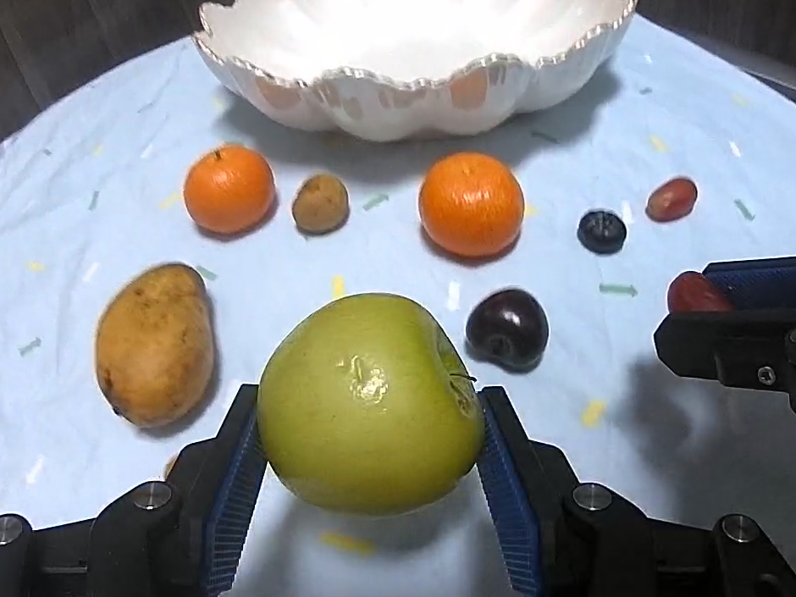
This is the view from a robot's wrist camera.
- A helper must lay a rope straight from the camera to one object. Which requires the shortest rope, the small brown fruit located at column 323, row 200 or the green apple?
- the green apple
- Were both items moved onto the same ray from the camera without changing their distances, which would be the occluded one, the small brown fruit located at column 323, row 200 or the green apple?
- the small brown fruit
